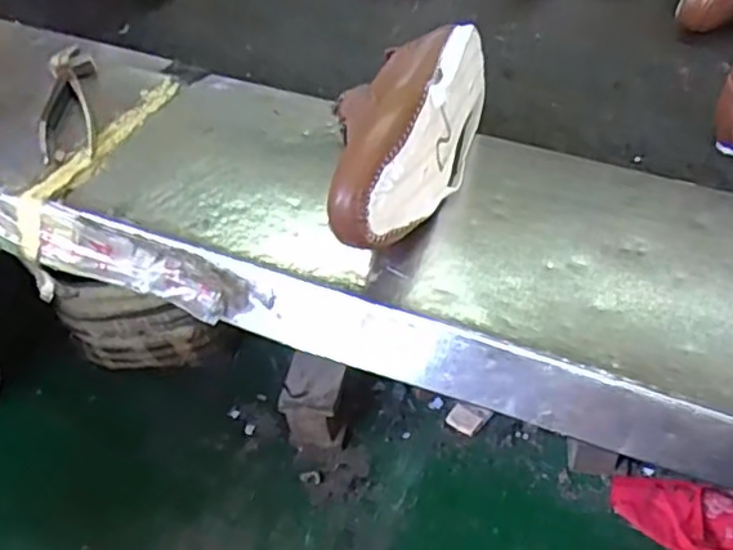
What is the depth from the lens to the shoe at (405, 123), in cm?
57.3
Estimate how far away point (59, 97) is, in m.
0.693
